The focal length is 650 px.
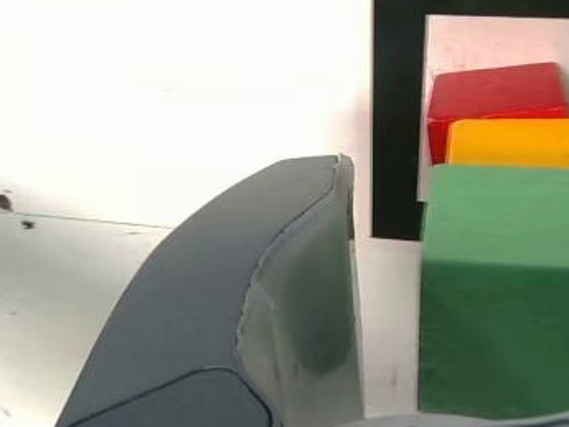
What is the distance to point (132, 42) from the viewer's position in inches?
9.37

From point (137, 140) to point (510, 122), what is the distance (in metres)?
0.148

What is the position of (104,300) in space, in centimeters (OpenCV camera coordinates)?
(-8.4, 4.1, 31.2)

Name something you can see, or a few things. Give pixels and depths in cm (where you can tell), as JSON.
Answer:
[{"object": "green cube", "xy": [530, 289]}, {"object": "yellow cube", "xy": [533, 144]}, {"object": "red cube", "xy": [497, 94], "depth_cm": 19.1}]

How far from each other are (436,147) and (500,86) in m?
0.029

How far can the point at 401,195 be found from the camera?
242mm

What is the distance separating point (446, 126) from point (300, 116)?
0.219 ft

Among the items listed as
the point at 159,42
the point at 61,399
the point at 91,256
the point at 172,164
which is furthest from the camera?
the point at 61,399

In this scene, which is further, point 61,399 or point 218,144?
point 61,399

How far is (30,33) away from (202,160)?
0.078m

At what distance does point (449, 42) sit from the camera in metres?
0.208

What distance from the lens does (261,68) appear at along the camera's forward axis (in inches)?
9.08

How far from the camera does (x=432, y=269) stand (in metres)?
0.115

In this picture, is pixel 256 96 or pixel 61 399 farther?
pixel 61 399

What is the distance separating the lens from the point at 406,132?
0.229m

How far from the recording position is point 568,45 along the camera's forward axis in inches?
7.82

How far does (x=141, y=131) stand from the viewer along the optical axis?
10.12 inches

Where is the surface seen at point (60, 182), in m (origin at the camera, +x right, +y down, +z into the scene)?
(-0.094, -0.013, 0.281)
